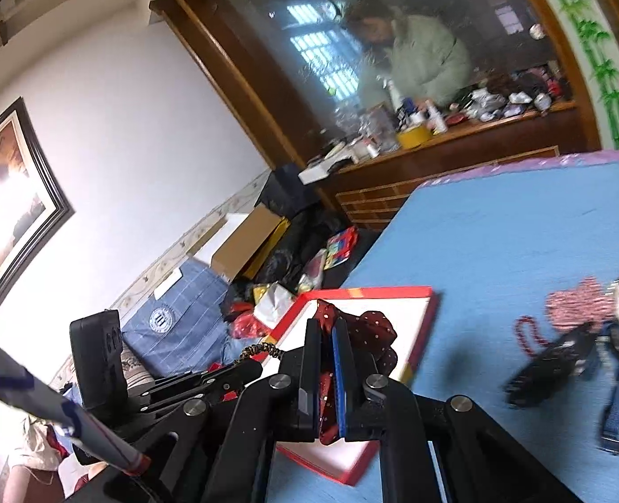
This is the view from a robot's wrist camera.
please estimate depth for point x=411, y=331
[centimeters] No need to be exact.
32 centimeters
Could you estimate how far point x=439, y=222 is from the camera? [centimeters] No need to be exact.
50 centimeters
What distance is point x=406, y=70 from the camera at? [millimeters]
779 millimeters
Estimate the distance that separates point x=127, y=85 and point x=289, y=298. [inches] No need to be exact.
63 inches
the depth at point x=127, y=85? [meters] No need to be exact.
1.16 meters
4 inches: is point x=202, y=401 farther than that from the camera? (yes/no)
No
